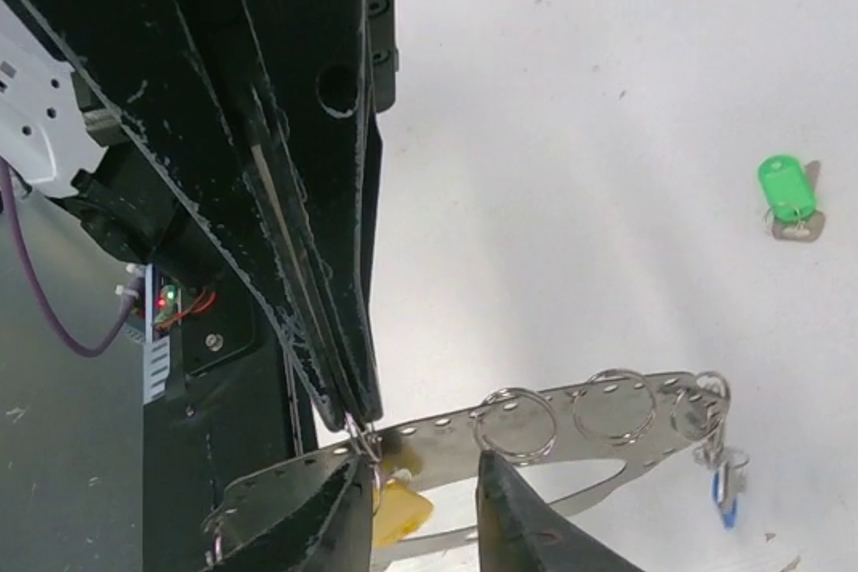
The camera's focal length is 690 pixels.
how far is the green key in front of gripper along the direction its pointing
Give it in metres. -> 0.251
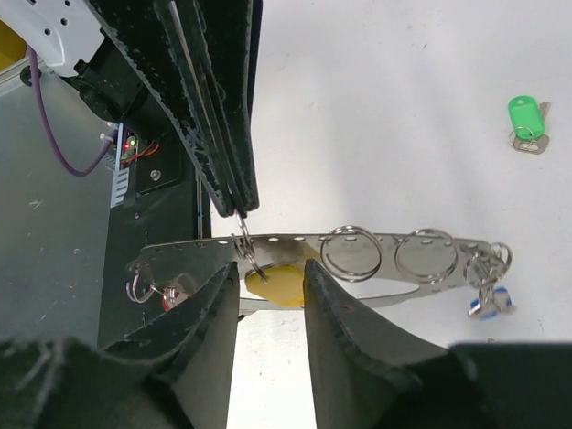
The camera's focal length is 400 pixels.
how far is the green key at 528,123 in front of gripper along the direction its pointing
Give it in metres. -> 0.200
